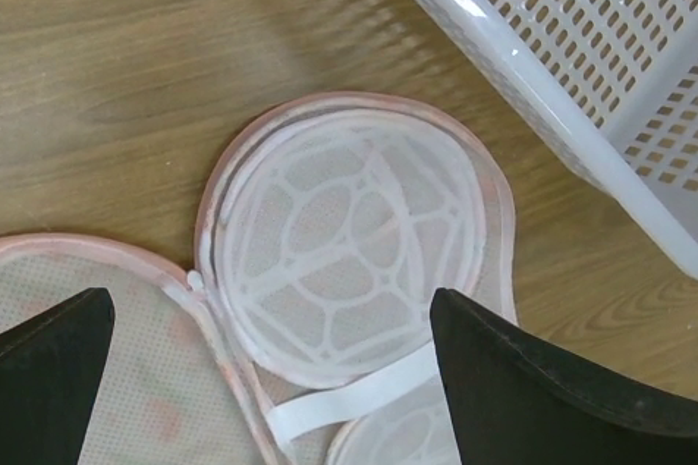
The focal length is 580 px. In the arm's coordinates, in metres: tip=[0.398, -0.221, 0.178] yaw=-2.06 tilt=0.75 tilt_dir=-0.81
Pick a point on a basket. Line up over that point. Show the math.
Basket: pixel (615, 31)
Where the gripper would land: (201, 219)
Gap right in the picture ~ 0.248 m
Gap up in the picture ~ 0.099 m
Picture right, in the arm's axes = (cos(yaw), sin(yaw)) = (cos(-2.06), sin(-2.06)) = (-0.470, -0.883)
Picture up, in the arm's axes = (-sin(yaw), cos(yaw)) = (0.883, -0.470)
Move = gap right * picture right + gap up * picture up = 0.248 * (-0.470, -0.883) + 0.099 * (0.883, -0.470) = (-0.029, -0.266) m
New position = tip + move = (0.398, -0.221) + (-0.029, -0.266) = (0.369, -0.487) m
Length of the move = sqrt((-0.029)**2 + (-0.266)**2) = 0.268 m
Already lined up (within 0.02 m)? 0.268 >= 0.02, so no
